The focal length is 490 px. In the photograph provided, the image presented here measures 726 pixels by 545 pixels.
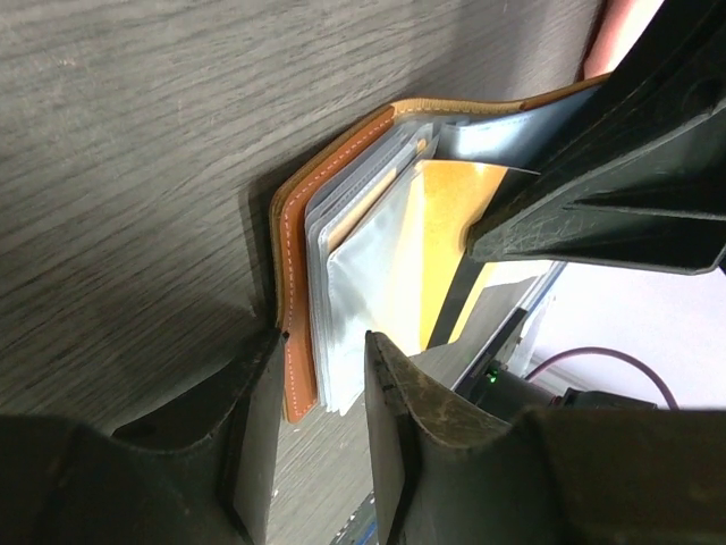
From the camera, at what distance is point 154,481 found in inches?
1.89

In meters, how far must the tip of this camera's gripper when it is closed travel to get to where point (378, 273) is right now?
0.028

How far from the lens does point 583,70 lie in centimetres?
31.0

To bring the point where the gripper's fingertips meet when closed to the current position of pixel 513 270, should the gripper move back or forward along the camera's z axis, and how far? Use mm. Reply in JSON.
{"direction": "forward", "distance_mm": 59}

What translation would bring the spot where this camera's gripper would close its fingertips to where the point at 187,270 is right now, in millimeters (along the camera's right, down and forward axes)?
(-26, -19, -41)

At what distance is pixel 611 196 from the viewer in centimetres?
16.3

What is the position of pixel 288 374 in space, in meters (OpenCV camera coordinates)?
(-0.024, 0.033, 0.157)

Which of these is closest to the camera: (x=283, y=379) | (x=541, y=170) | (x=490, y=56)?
(x=283, y=379)

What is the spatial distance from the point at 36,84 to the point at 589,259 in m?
0.170

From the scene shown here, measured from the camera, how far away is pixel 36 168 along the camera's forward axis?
0.236ft

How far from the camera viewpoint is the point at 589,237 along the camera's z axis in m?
0.177

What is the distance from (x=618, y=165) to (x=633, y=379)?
0.655 meters

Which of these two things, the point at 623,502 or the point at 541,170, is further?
the point at 541,170

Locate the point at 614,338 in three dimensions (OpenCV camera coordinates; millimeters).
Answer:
(351, 93, 709)

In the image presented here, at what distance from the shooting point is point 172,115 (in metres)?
0.088

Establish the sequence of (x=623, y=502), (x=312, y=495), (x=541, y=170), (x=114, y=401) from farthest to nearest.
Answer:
(x=312, y=495) → (x=541, y=170) → (x=114, y=401) → (x=623, y=502)

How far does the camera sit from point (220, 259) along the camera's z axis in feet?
0.378

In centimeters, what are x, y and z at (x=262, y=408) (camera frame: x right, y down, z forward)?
(-2.2, 2.9, 10.3)

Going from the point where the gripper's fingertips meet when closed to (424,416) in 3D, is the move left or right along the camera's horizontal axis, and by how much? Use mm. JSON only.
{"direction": "right", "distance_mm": 23}

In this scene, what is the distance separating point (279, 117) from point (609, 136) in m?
0.100

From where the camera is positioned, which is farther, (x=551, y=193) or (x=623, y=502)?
(x=551, y=193)

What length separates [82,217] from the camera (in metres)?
0.082

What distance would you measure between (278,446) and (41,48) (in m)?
0.157

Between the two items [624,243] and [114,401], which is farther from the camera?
[624,243]

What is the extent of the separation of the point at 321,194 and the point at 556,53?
7.67 inches

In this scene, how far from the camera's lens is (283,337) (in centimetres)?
13.6

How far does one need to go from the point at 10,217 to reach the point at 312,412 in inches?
5.78
